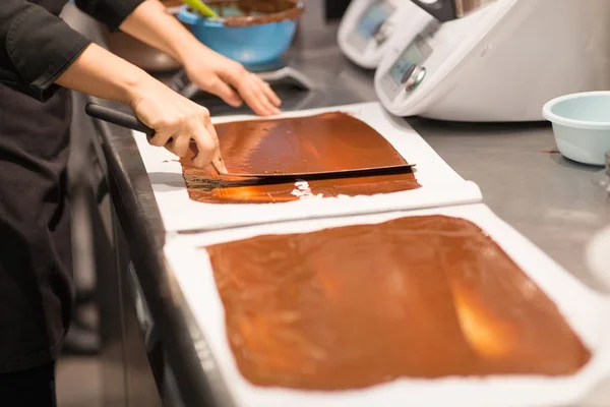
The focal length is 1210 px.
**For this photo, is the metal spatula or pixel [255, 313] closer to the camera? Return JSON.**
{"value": "pixel [255, 313]"}

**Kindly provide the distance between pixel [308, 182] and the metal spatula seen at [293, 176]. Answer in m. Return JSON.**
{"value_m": 0.02}

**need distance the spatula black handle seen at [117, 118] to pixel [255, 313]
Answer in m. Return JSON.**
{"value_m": 0.39}

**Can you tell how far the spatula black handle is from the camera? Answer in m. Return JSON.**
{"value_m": 1.50}

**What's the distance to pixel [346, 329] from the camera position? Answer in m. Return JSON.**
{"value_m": 1.20}

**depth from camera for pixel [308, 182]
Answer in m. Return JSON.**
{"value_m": 1.52}

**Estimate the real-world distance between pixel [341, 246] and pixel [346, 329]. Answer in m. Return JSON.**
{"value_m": 0.16}

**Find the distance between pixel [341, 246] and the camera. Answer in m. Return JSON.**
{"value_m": 1.35}

